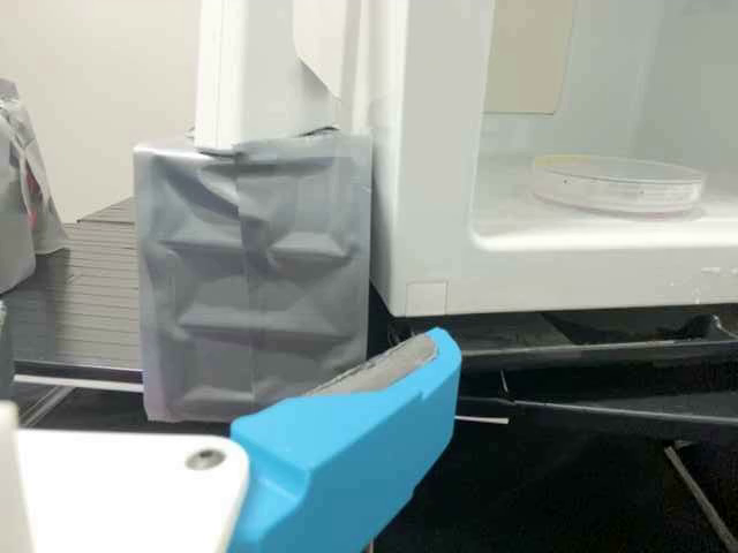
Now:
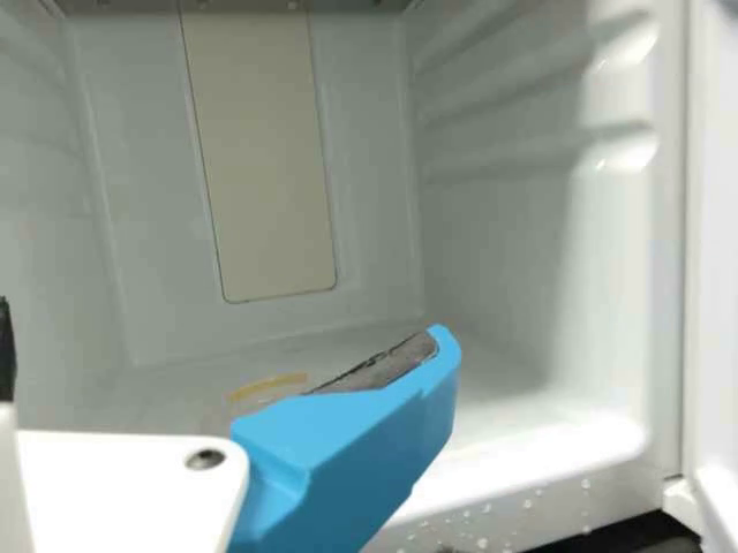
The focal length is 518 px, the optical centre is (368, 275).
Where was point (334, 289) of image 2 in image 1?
[555, 115]
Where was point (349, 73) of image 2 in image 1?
out of view
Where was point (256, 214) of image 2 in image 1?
[508, 21]
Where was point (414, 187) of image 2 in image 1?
[658, 19]
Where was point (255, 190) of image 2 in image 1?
out of view
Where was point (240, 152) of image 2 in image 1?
out of view
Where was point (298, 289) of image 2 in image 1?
[526, 106]
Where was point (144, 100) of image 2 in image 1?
out of view
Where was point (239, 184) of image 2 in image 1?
out of view
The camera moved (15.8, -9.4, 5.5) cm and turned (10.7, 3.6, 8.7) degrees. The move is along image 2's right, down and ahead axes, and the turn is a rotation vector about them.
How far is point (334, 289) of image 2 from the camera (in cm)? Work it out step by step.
In image 1: (555, 115)
Lens distortion: small
With the camera's turn undone = (555, 115) rotated by (-10.7, -3.6, -8.7) degrees = (495, 196)
Shift in x = 495 - 334 = 161 px
Pixels from centre = 495 - 368 = 127 px
Depth = (focal length × move right - pixels from centre × move ahead) / shift = (518 × 15.8 - 127 × 5.5) / 161 = (8184.4 - 698.5) / 161 = 7485.9 / 161 = 46.5 cm
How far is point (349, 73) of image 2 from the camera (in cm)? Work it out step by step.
In image 1: out of view, so can't triangulate
Depth ≈ 43.2 cm
